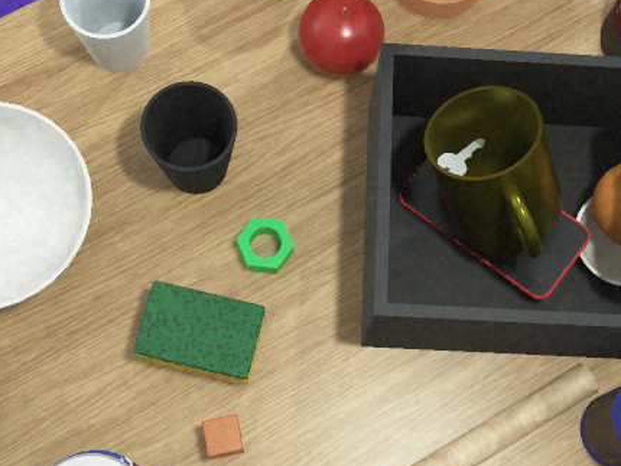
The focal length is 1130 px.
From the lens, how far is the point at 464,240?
856 mm

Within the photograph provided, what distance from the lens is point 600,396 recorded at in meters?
0.86

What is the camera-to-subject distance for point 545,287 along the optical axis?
862mm

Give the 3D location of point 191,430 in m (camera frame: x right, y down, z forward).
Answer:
(-0.089, 0.148, 0.853)

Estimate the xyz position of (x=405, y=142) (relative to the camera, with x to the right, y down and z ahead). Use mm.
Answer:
(77, -74, 918)

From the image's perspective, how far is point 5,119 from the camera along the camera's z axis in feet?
2.85

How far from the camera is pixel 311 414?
859 millimetres

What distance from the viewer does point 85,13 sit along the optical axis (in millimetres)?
902

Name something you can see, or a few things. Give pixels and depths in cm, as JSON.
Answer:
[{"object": "cup", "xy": [191, 134], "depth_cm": 90.6}]

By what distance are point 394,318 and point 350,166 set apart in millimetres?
187

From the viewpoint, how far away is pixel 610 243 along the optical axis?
0.90 metres

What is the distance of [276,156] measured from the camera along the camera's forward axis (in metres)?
0.91
